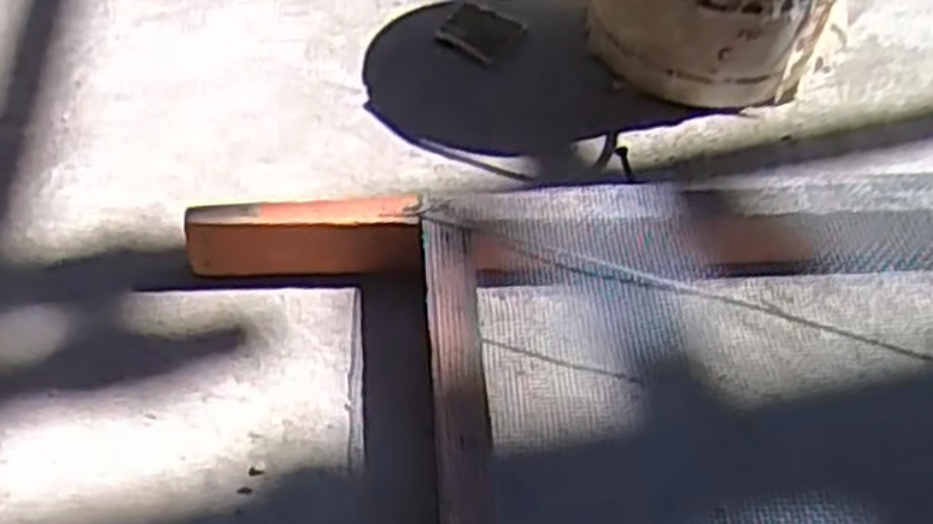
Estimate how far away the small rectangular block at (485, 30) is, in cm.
76.7
